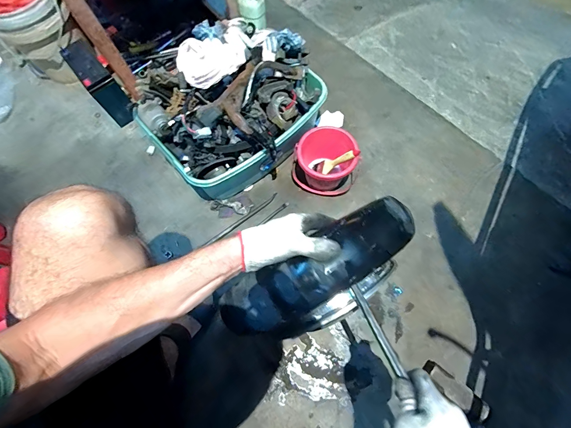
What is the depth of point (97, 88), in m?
0.849
